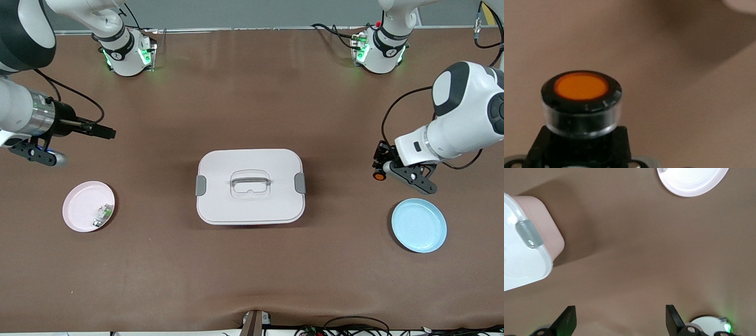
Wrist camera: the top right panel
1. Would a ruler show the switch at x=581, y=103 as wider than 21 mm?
yep
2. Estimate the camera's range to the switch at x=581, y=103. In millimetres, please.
Roughly 126 mm from the viewpoint.
